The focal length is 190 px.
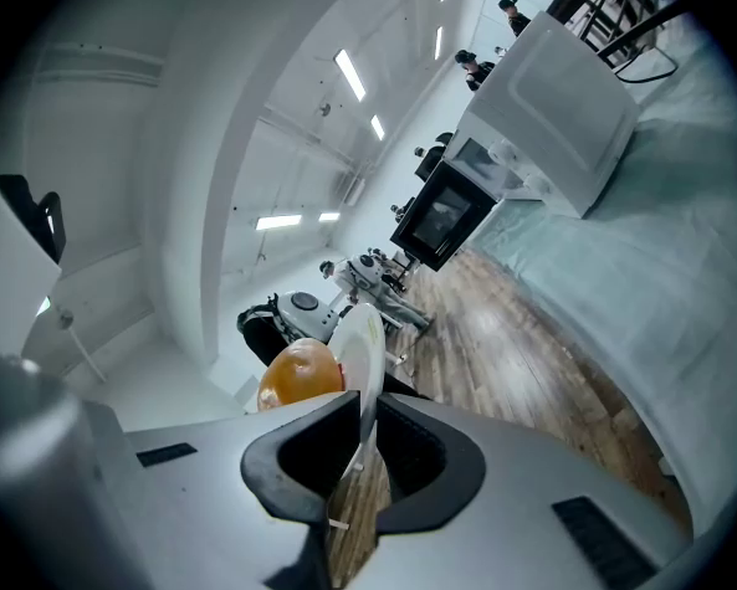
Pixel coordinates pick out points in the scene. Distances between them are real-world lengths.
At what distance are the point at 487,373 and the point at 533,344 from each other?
14.33 inches

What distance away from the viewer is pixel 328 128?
314.1 centimetres

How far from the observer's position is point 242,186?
2388 millimetres

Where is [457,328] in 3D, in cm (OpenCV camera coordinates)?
(90.0, 33.7, 176.6)

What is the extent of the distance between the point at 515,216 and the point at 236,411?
288.8cm

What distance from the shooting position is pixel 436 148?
128.0 centimetres

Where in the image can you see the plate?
[366, 344]

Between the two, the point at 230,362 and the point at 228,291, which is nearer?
the point at 230,362

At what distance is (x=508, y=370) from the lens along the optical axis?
0.947m

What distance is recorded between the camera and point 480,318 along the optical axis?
151.2 centimetres

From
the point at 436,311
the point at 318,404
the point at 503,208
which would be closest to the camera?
the point at 318,404

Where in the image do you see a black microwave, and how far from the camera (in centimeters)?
(445, 216), 63.3 centimeters

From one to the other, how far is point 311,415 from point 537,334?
132.7 centimetres

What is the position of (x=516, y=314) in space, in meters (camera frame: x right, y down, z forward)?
(1.058, 0.140, 1.136)

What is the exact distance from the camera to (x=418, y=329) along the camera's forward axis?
252.4 cm

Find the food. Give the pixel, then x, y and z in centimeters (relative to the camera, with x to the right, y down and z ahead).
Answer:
(300, 370), at (-5.3, 5.8, 13.5)

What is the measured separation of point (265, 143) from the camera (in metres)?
2.205

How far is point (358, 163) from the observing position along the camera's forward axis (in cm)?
488.2

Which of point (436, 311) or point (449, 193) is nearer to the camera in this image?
point (449, 193)

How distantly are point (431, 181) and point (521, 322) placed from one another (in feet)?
3.625
